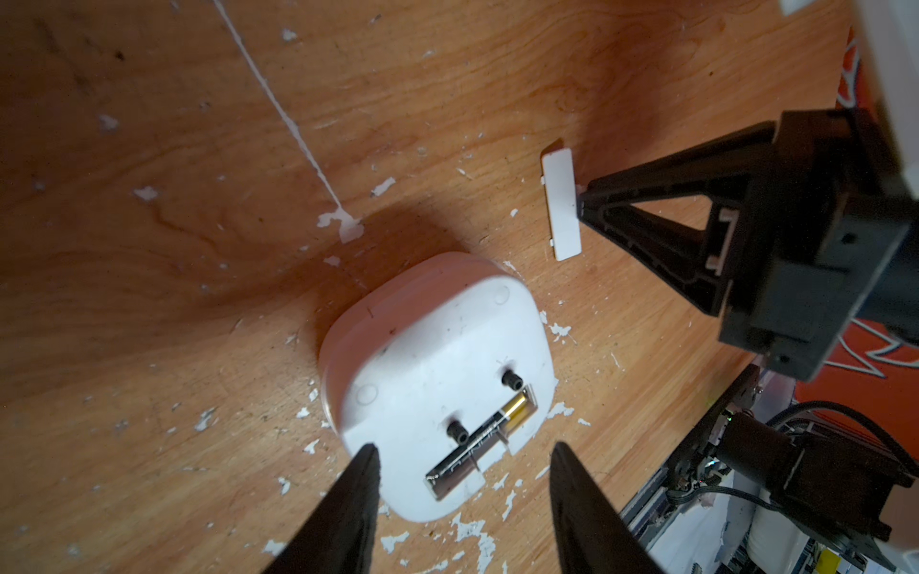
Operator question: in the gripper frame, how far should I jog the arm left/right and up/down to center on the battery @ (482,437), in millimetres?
right by 8 mm and down by 31 mm
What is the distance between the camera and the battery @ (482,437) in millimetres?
137 mm
